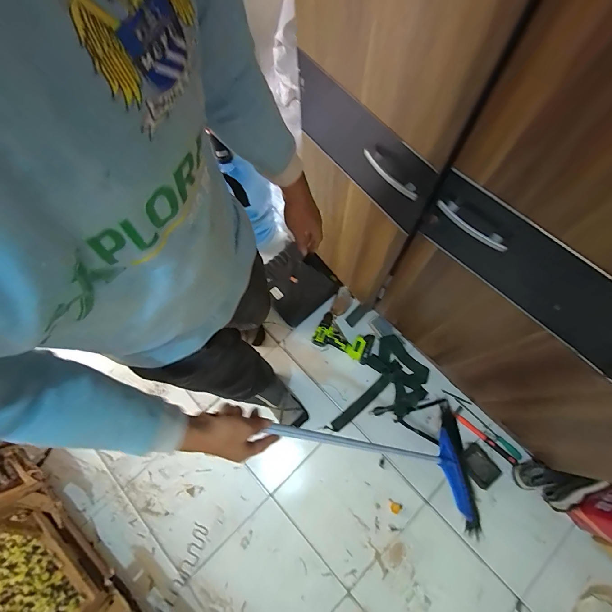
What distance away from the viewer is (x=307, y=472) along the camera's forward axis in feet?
4.060

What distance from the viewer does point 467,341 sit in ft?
3.212

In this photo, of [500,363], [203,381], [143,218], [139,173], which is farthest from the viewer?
[500,363]

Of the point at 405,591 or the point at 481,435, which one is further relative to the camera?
the point at 481,435

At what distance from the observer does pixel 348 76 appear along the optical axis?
60.5 centimetres

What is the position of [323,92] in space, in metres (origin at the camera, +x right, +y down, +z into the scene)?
(0.035, -0.433, 0.673)

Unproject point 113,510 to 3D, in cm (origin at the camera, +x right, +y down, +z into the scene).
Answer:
(-70.2, 74.8, 121.4)

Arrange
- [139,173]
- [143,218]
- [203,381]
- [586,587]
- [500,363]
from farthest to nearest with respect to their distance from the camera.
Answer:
[586,587], [500,363], [203,381], [143,218], [139,173]

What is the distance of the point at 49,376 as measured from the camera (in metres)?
0.375

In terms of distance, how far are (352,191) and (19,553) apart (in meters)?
1.482

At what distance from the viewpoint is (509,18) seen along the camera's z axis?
1.230ft

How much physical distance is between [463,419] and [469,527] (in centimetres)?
35.1

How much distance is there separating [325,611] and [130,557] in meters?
0.697

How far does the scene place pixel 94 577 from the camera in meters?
1.023

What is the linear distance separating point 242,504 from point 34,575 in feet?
2.095

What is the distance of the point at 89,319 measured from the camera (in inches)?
11.73

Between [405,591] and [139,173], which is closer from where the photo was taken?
[139,173]

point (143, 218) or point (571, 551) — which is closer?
point (143, 218)

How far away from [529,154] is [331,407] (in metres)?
1.027

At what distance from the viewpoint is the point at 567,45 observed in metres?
0.360

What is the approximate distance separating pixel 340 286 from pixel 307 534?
0.910 metres

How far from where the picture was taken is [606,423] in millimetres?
757

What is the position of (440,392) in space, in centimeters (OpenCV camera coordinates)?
(52.4, 33.6, 129.6)
